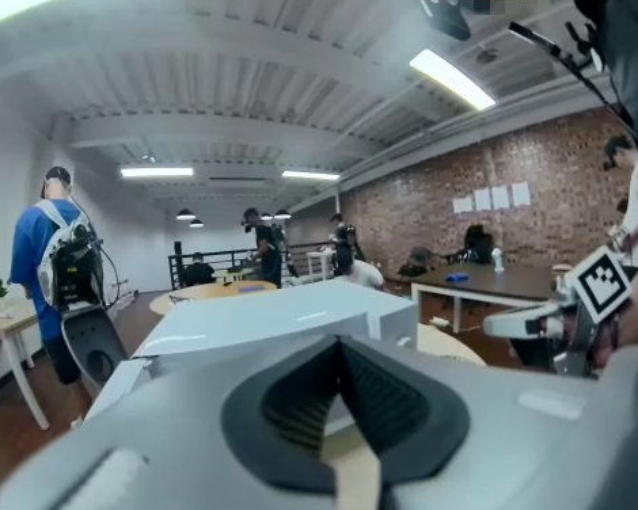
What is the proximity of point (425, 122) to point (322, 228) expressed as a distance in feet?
11.22

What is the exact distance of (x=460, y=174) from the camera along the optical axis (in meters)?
2.51

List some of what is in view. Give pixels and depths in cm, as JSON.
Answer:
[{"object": "brick wall", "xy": [494, 177], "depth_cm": 207.1}]

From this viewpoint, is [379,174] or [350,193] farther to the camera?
[350,193]

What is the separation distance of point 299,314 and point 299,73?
248.8 centimetres

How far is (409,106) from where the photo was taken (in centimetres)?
193.1

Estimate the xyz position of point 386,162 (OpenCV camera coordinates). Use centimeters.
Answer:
(134.2, -186.4, 372.2)

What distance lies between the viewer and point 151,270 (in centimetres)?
442.0

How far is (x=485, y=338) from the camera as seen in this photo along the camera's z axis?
5.038 feet

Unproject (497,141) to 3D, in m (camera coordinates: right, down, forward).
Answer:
(2.369, -1.475, 1.914)

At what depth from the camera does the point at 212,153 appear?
136.42 inches

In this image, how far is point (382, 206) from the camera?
4081 millimetres

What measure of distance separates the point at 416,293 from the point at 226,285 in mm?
1622

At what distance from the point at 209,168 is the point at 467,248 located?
487.8 centimetres

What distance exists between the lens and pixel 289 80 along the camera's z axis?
183.7cm

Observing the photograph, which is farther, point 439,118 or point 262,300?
point 439,118

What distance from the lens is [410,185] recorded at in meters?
3.36

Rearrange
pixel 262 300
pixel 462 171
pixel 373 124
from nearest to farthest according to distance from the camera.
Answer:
pixel 262 300
pixel 462 171
pixel 373 124
